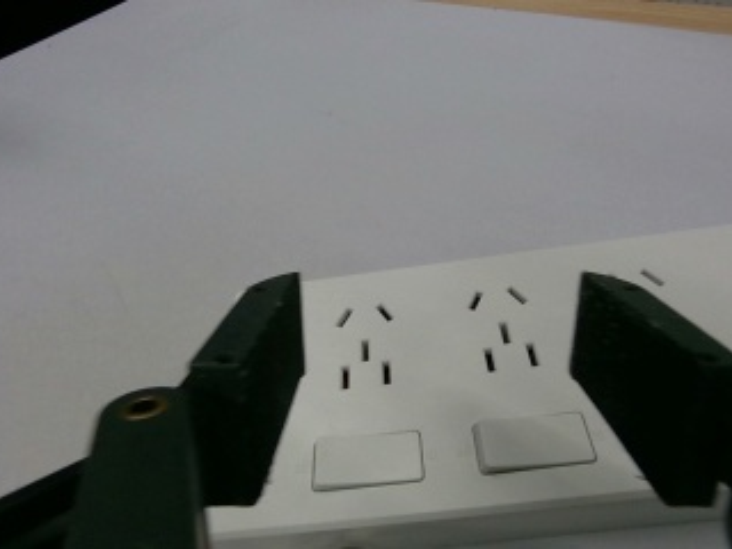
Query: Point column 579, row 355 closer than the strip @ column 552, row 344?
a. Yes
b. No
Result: a
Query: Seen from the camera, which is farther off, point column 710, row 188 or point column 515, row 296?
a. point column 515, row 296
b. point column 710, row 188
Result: b
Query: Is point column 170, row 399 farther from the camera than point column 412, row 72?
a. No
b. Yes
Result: a
